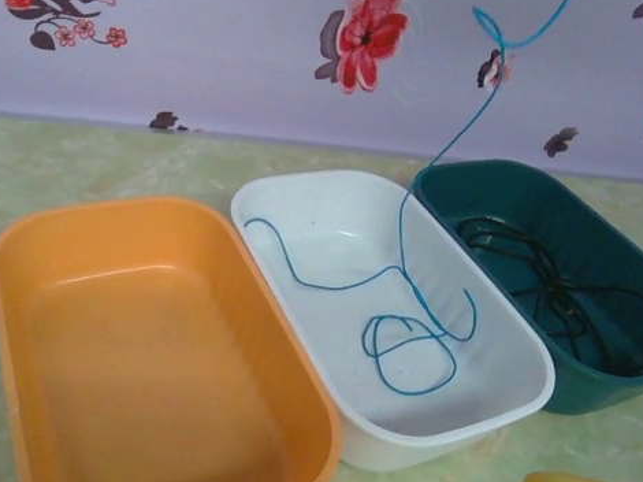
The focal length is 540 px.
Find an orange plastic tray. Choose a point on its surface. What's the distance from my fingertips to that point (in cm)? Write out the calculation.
Where the fingertips would meet: at (248, 466), depth ≈ 9.5 cm
Orange plastic tray: at (174, 414), depth ≈ 34.7 cm
Ahead = object depth - fingertip depth = 34.7 - 9.5 = 25.2 cm
Right of the fingertips ≈ -4.5 cm
Down from the fingertips ≈ 4.5 cm
Distance = √(ahead² + right² + down²) = √(25.2² + (-4.5)² + 4.5²) = 26.0 cm
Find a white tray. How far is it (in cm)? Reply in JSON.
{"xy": [334, 217], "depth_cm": 47.9}
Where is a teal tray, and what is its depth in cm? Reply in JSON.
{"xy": [635, 356], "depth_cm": 44.4}
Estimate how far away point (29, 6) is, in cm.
51.4
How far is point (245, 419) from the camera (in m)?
0.35
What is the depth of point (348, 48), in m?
0.56
